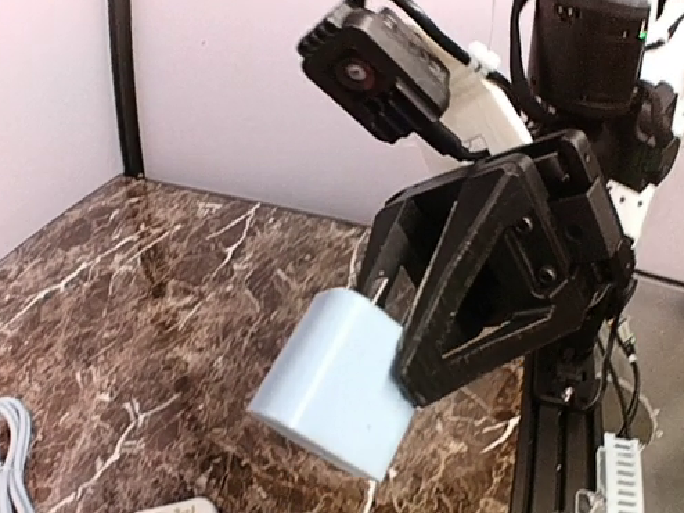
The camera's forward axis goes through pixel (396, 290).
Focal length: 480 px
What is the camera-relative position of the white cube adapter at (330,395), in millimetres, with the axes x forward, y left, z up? [120, 17, -27]
